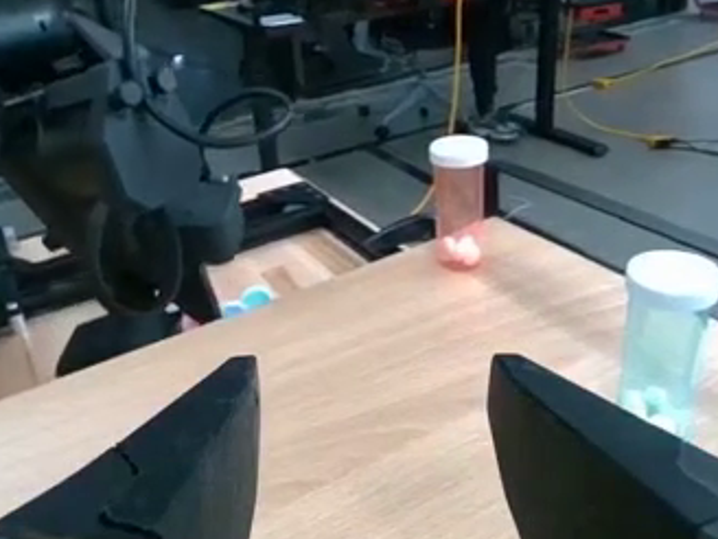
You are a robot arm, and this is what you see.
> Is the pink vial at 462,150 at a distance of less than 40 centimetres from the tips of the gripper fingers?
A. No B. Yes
B
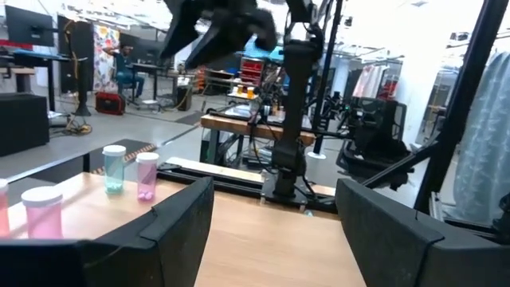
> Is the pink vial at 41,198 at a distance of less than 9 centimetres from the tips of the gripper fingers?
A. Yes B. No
B
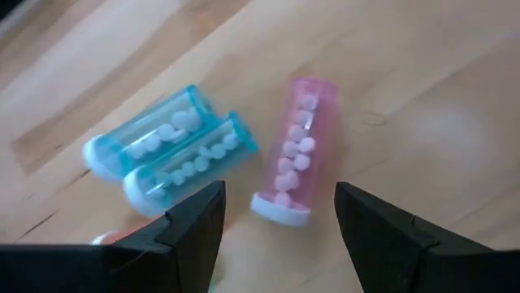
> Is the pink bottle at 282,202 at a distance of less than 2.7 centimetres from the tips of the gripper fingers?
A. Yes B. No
A
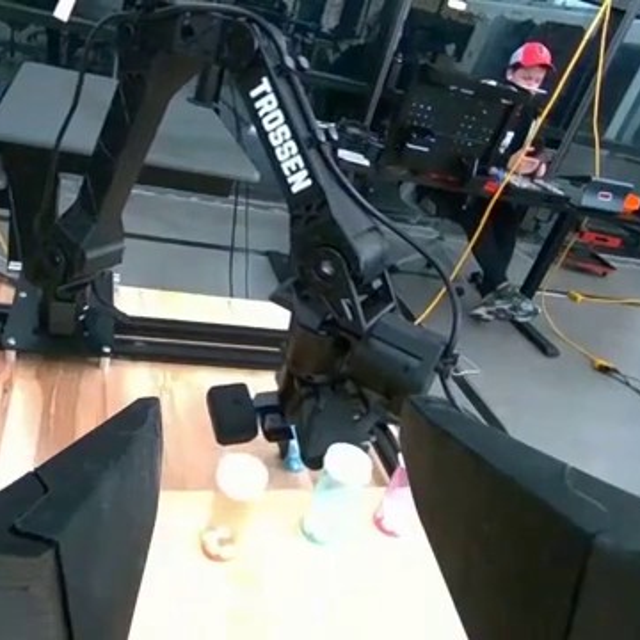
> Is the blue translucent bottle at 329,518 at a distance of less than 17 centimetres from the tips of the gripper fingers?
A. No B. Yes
A
